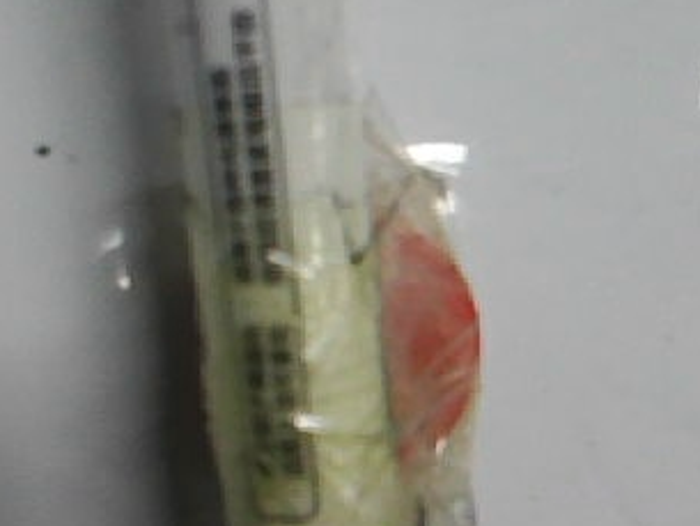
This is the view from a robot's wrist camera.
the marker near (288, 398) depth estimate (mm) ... 96
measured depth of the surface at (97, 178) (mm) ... 96
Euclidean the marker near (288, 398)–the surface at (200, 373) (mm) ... 13
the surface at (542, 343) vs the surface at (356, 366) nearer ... surface at (356, 366)
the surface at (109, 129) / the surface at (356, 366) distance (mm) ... 29
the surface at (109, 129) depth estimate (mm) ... 98
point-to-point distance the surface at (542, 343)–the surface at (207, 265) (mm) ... 40
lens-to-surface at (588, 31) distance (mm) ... 112
